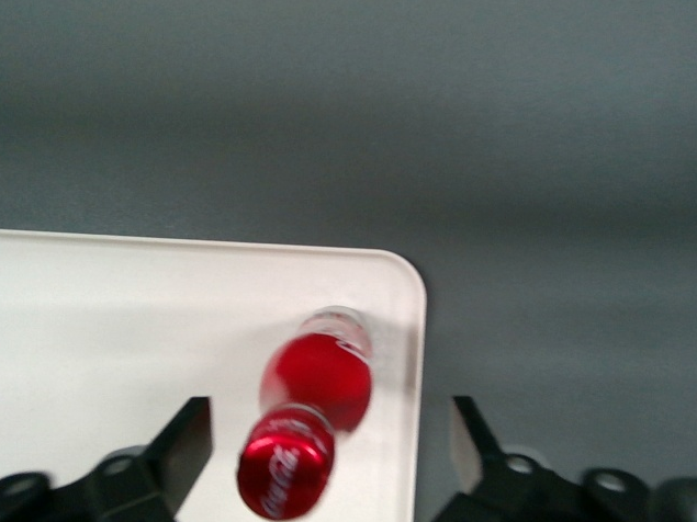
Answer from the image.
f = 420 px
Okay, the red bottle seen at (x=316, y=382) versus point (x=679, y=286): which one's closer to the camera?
the red bottle seen at (x=316, y=382)
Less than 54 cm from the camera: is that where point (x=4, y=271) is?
yep
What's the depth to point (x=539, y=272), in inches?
roughly 11.9 in
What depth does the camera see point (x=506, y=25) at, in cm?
roughly 30.5 cm
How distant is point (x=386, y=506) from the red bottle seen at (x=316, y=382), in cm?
roughly 18.2 cm
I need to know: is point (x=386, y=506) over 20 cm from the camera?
yep
